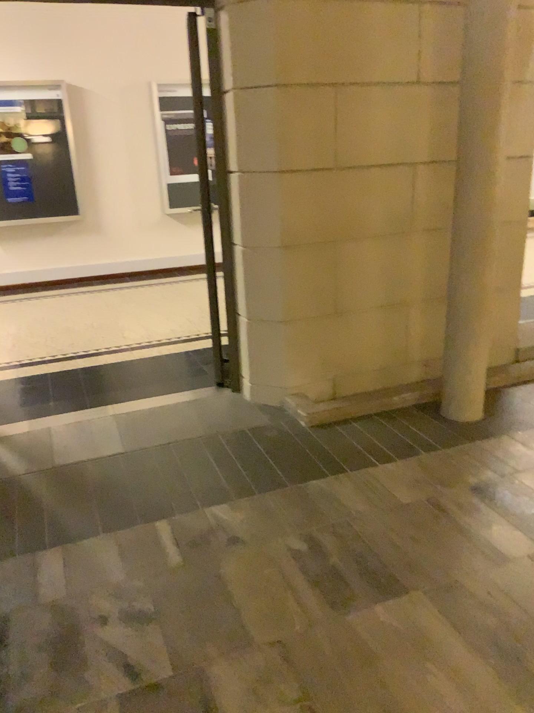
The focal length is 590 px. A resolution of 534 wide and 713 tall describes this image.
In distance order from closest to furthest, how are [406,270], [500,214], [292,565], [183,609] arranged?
[183,609]
[292,565]
[500,214]
[406,270]

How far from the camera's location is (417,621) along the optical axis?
186 cm

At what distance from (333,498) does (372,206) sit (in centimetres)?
164

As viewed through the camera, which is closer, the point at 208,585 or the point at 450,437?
the point at 208,585

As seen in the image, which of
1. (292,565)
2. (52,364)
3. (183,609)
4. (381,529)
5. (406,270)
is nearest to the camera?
(183,609)

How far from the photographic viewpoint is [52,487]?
8.74 ft

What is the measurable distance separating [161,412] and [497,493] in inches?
72.2

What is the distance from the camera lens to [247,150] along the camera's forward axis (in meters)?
3.05

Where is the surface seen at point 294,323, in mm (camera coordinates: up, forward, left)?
(143, 3305, -163)

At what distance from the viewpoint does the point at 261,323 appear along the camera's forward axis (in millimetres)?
3322

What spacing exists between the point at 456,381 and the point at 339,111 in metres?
1.53

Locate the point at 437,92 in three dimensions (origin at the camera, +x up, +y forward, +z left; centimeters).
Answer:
(139, 320, -93)

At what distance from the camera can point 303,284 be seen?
3.25 metres

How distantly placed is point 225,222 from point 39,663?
234 cm

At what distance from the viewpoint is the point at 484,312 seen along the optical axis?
2.98m

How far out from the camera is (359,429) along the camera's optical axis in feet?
10.2

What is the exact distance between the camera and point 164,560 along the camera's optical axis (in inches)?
85.5

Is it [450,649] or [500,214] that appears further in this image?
[500,214]

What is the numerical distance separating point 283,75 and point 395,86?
630mm

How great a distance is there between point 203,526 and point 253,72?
215cm

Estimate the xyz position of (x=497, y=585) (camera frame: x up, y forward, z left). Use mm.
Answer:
(-798, 1993, -785)

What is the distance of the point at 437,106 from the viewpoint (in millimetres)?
3229

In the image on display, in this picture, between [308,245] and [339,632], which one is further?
[308,245]
